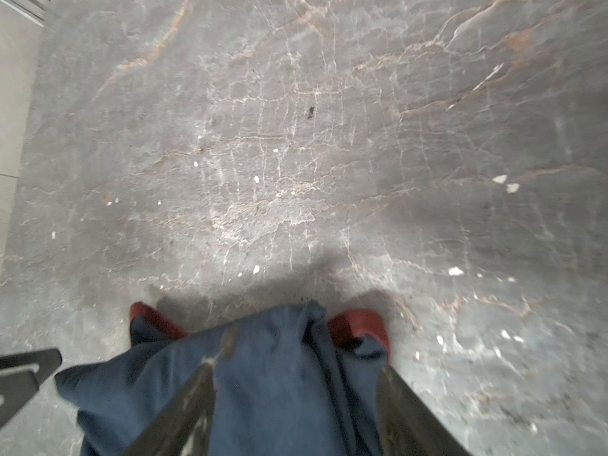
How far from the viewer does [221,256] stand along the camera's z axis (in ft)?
0.72

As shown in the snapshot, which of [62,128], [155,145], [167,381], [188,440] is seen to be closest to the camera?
[188,440]

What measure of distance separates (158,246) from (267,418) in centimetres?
17.9

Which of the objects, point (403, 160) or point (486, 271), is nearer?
point (486, 271)

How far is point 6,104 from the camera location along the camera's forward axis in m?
0.43

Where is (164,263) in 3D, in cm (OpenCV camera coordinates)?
(-13.4, 3.1, 24.8)

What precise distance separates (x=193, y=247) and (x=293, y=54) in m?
0.17

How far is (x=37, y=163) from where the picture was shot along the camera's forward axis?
1.214 feet

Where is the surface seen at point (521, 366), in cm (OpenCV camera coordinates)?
(11.2, 6.6, 13.6)

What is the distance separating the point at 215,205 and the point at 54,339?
291mm

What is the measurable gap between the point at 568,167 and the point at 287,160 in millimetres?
163

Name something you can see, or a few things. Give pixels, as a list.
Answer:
- cloth (274, 357)

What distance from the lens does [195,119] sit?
24.4 cm

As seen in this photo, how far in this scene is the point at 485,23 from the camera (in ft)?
0.50

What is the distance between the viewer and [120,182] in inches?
11.21

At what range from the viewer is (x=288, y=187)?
0.651ft

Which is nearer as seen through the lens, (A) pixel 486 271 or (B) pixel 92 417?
(A) pixel 486 271

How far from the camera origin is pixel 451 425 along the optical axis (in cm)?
14.7
